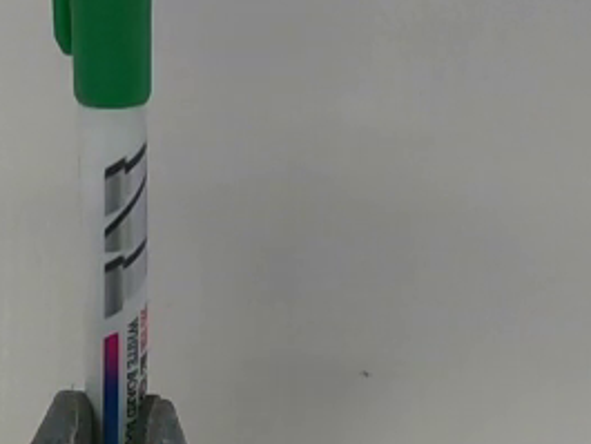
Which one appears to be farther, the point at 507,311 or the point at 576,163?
the point at 576,163

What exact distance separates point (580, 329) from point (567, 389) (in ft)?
0.07

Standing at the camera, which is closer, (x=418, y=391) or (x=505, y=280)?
(x=418, y=391)

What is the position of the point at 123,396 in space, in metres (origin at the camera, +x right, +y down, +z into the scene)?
(-0.027, 0.027, 0.134)

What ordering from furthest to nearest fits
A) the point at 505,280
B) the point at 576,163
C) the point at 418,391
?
the point at 576,163
the point at 505,280
the point at 418,391

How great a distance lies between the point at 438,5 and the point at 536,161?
0.07 m

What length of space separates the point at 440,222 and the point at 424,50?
6.2 cm

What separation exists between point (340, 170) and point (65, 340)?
0.11m

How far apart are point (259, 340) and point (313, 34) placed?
0.355ft

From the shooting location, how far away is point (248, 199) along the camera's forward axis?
282mm

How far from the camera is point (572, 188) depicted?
12.61 inches

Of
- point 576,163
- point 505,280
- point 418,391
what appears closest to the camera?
point 418,391

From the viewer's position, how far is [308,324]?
27.4 cm

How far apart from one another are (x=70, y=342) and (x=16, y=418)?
0.089 ft

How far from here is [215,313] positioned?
10.48 inches

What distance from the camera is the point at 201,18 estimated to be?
11.69 inches

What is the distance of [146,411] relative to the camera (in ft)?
0.44

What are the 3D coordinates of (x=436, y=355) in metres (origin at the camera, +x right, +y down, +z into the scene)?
(0.044, 0.043, 0.284)

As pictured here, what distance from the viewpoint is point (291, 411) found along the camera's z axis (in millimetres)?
264

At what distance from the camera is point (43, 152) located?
0.27 meters

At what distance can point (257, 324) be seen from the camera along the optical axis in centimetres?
26.9

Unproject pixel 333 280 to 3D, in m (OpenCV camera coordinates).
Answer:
(0.011, 0.019, 0.282)

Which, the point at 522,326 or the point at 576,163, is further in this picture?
the point at 576,163
